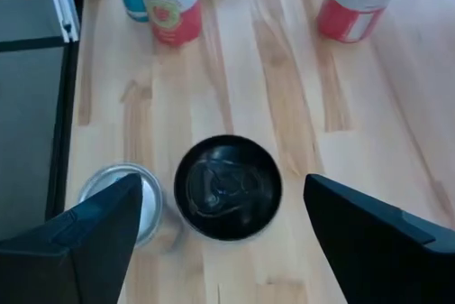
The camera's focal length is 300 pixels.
Prompt: What's the distance to the silver-topped can near (151, 205) from the camera position?
Response: Approximately 17.3 cm.

Prompt: For a two-finger grasp, how wide is the upright dark-topped can near (227, 188)?
Response: Approximately 5.4 cm.

Prompt: Now find how far the upright dark-topped can near (227, 188) is from the silver-topped can near (151, 205).
Response: Approximately 5.0 cm.

Prompt: Need depth of the upright dark-topped can near (227, 188) from the camera.
Response: Approximately 15.0 cm.

